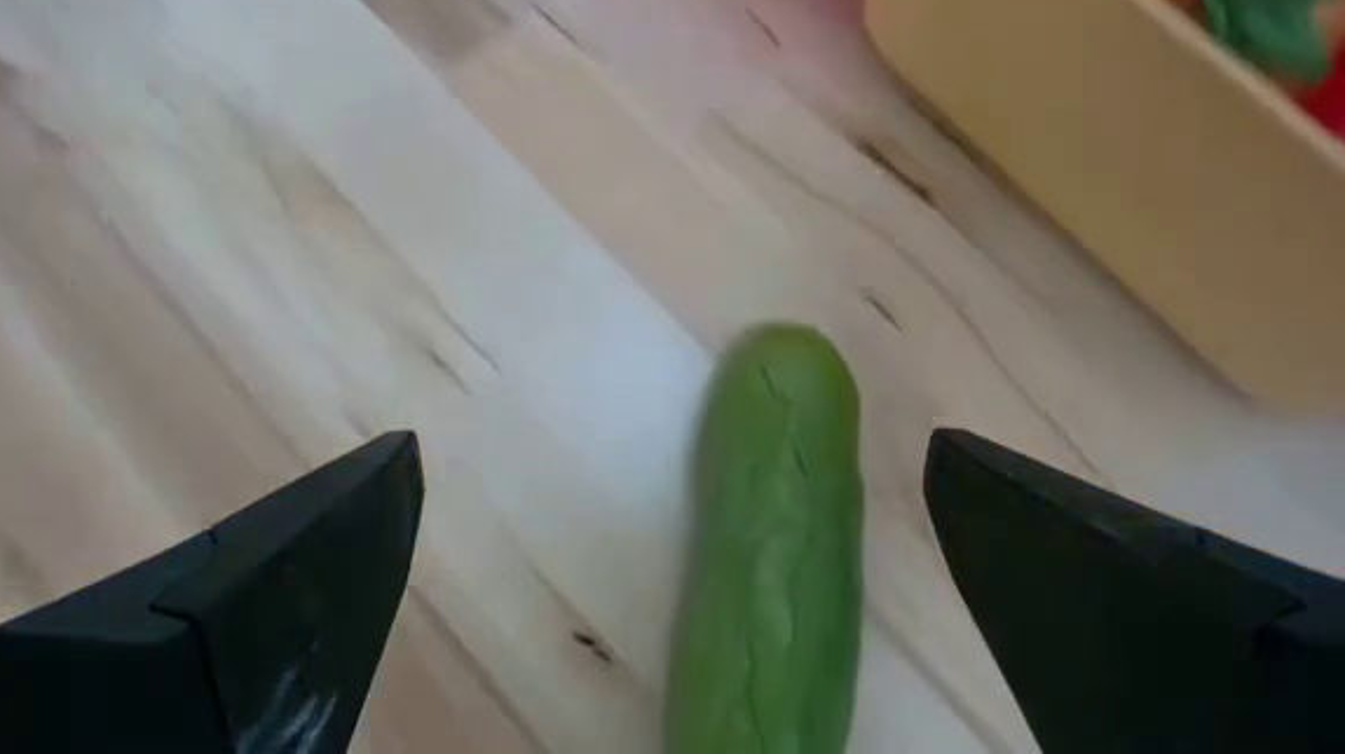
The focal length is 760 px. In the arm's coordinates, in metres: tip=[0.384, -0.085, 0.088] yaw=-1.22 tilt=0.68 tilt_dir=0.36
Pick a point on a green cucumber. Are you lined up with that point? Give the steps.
Green cucumber: pixel (769, 532)
Where the gripper would land if it went straight down: (651, 523)
Offset right in the image ≈ 0.023 m
Offset up in the image ≈ -0.005 m
Image right, in the arm's axes = (cos(yaw), sin(yaw)) = (cos(-1.22), sin(-1.22)) = (0.344, -0.939)
Image up, in the arm's axes = (-sin(yaw), cos(yaw)) = (0.939, 0.344)
Move = offset right × image right + offset up × image up = 0.023 × (0.344, -0.939) + (-0.005) × (0.939, 0.344) = (0.003, -0.023) m
Target = tip + move = (0.384, -0.085) + (0.003, -0.023) = (0.387, -0.108) m
Distance to move = √(0.003² + (-0.023)²) = 0.023 m
Lined up (within 0.02 m)? 0.023 ≥ 0.02, so no
